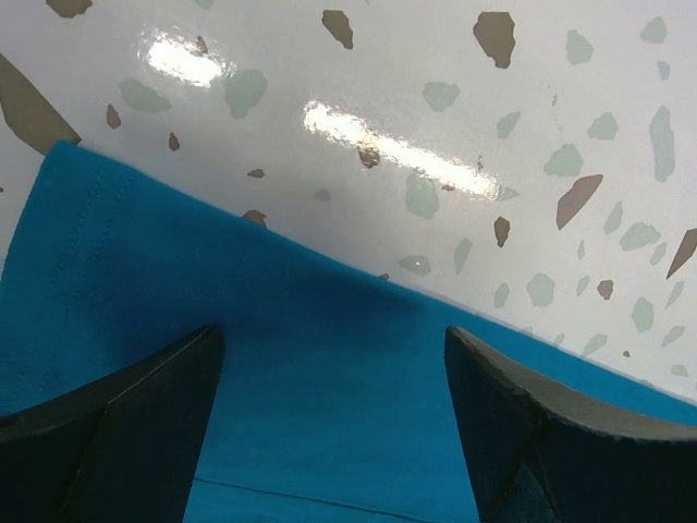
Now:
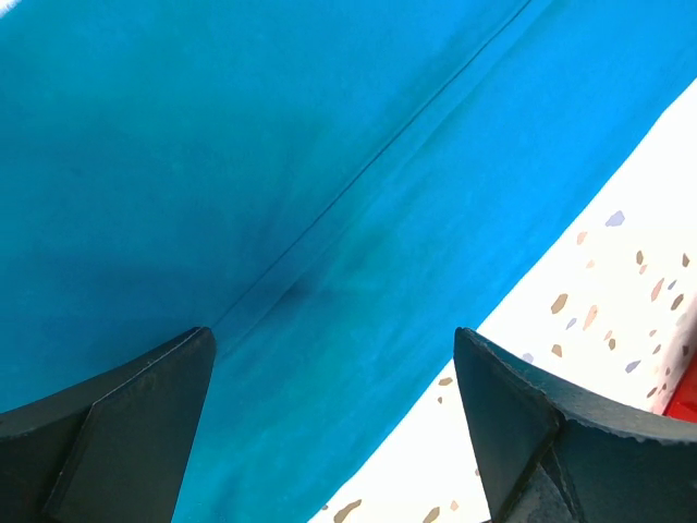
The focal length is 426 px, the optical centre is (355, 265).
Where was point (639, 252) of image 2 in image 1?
out of view
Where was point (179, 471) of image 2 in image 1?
on the gripper
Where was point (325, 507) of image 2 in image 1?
out of view
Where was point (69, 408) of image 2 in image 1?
on the gripper
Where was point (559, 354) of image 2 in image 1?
out of view
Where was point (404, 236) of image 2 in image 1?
out of view
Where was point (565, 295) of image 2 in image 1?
out of view
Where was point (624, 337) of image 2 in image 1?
out of view
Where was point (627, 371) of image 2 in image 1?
out of view
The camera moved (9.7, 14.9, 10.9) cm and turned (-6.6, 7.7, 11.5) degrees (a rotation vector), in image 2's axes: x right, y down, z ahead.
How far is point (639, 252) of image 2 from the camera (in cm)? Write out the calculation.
Match in image 1: out of view, so can't triangulate
Depth by eye: about 27.7 cm
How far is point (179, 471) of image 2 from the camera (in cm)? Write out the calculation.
Match in image 1: it moves with the camera, so can't triangulate
Depth by eye: about 11.8 cm
